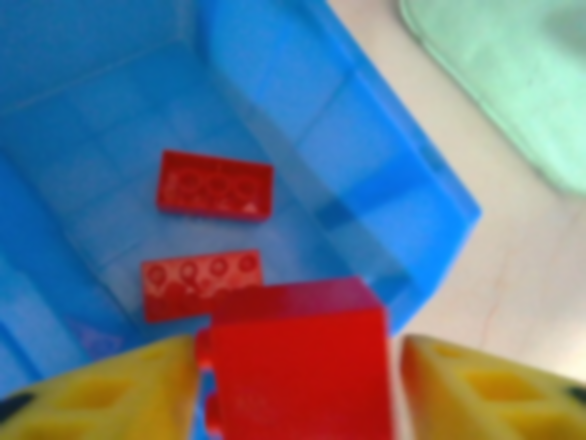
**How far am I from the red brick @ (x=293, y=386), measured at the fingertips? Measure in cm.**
1.7cm

